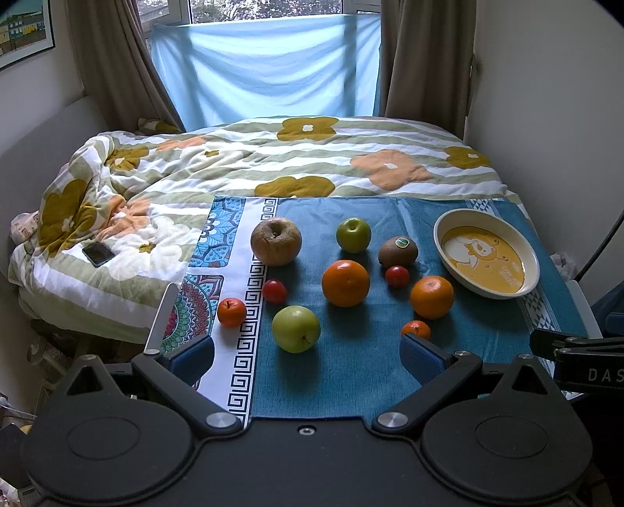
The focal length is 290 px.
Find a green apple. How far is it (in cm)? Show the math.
Pixel: (295, 328)
Edges: (271, 329), (320, 329)
Size in the image = 320 - 271 = 49 px
Real size ≈ 5.5 cm
Distance from the camera = focal length × real size / size in the image = 290 × 5.5 / 49 = 32.6 cm
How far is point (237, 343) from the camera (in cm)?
35.1
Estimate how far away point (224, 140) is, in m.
1.186
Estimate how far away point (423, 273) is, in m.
0.416
